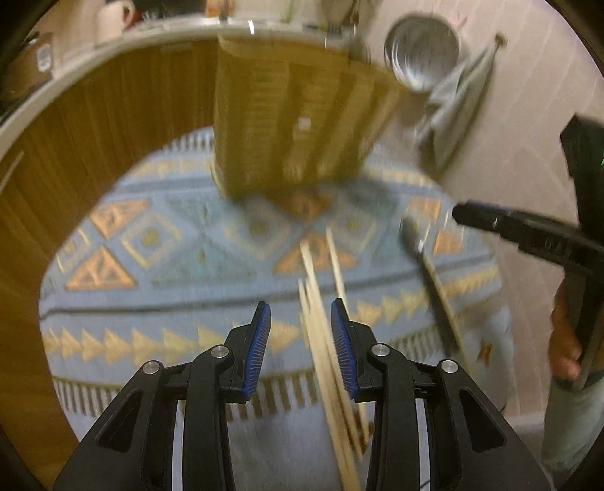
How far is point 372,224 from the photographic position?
0.26 meters

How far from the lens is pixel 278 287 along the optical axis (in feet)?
0.62

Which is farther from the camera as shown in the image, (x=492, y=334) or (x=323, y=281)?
(x=492, y=334)

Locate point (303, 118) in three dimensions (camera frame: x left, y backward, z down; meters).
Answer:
(-0.001, -0.171, -0.109)

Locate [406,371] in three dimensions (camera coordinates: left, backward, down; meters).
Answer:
(-0.036, -0.066, 0.041)

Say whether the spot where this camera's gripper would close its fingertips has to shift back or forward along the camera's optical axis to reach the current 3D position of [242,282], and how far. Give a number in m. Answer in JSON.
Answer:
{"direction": "forward", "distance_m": 0.053}

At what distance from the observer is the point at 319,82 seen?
0.467 feet

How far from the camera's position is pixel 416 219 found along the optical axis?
11.46 inches

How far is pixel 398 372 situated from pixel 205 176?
0.24m

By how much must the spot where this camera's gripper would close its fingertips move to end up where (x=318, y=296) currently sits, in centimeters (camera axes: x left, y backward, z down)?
(-1.4, -6.4, 0.4)

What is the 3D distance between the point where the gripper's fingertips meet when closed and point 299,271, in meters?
0.07

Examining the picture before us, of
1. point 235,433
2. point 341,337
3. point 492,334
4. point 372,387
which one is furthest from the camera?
point 492,334

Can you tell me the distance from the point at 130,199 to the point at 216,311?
5.89 inches

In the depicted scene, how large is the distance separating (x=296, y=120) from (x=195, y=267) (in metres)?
0.15

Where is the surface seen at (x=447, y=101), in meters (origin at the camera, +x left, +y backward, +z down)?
(-0.332, -0.370, -0.340)

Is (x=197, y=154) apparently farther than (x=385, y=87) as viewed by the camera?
Yes

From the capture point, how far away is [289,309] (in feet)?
0.60

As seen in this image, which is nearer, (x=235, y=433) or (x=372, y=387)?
(x=372, y=387)

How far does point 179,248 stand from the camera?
181mm

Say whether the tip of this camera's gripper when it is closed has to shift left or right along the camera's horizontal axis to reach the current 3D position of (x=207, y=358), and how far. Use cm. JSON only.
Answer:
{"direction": "left", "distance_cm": 3.4}

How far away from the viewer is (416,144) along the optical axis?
0.50 metres

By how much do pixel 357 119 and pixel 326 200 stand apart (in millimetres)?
97

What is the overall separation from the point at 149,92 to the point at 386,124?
104.7cm

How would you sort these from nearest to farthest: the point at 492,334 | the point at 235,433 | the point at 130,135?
the point at 235,433
the point at 492,334
the point at 130,135

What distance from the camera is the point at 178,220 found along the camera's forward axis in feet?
0.64

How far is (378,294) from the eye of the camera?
213 millimetres
